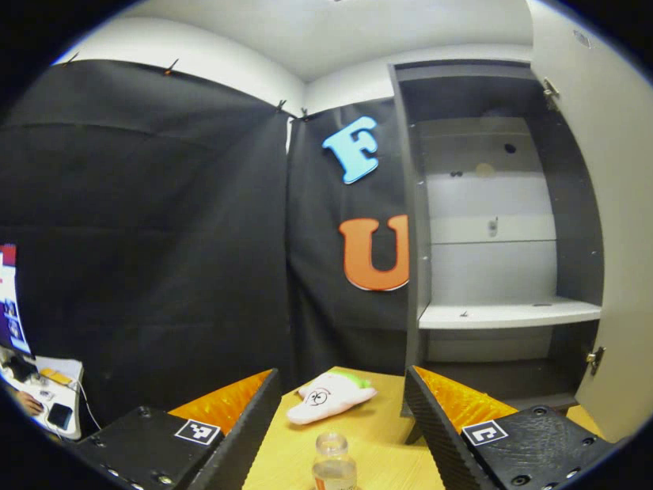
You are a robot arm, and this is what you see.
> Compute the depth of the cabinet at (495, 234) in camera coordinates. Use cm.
53.9 cm.
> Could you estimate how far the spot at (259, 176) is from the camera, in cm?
97.9 cm.
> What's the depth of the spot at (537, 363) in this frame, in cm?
38.5 cm.
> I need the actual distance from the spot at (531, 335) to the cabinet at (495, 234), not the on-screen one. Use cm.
31.2 cm.
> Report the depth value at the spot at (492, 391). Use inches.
13.2 in.
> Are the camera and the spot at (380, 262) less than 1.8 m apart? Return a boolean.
True
